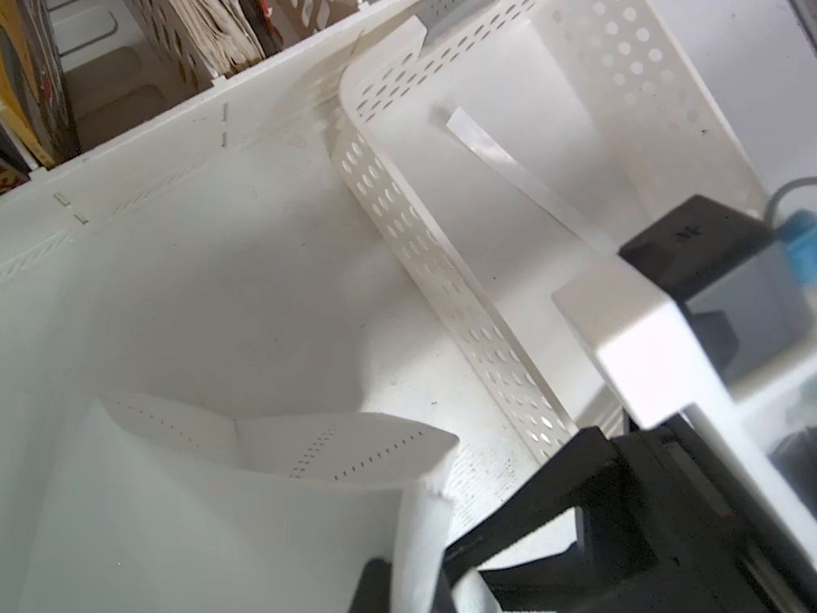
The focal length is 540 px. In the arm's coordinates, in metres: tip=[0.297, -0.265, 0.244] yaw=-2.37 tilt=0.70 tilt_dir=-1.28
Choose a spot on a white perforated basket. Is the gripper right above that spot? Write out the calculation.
White perforated basket: pixel (565, 67)
Where the gripper would land: (403, 582)
Gap right in the picture ≈ 0.211 m
Gap up in the picture ≈ 0.234 m
Picture right, in the arm's axes = (cos(yaw), sin(yaw)) = (cos(-2.37), sin(-2.37)) = (-0.717, -0.697)
Picture up, in the arm's axes = (-sin(yaw), cos(yaw)) = (0.697, -0.717)
Move = gap right × picture right + gap up × picture up = 0.211 × (-0.717, -0.697) + 0.234 × (0.697, -0.717) = (0.012, -0.315) m
New position = tip + move = (0.297, -0.265) + (0.012, -0.315) = (0.309, -0.580) m
Length of the move = √(0.012² + (-0.315)²) = 0.315 m
Lined up (within 0.02 m)? 0.315 ≥ 0.02, so no
